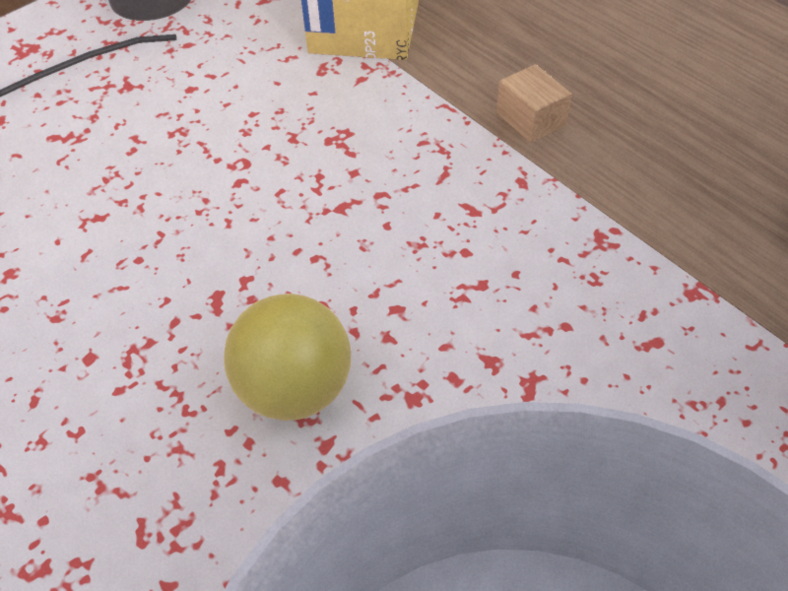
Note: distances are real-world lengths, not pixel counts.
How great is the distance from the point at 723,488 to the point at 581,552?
0.09 m

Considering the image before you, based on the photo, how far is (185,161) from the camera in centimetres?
49.0

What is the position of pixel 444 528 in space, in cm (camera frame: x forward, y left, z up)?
(31.4, -1.9, -8.9)

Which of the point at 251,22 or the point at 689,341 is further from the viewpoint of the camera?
the point at 251,22

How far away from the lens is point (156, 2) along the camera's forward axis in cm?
56.7

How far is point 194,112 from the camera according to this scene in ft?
1.69

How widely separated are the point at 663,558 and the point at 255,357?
177 mm

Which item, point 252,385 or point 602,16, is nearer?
point 252,385

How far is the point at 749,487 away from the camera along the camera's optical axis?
0.805ft

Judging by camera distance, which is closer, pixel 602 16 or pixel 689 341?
pixel 689 341

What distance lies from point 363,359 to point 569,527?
5.22 inches

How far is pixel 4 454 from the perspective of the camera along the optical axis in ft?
1.23

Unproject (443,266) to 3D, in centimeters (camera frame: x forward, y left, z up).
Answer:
(43.7, -2.6, 1.5)

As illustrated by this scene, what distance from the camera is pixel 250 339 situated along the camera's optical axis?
34.7 centimetres

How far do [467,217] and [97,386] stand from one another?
212 mm

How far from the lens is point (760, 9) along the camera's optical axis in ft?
1.86

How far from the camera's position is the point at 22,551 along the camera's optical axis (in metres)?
0.35
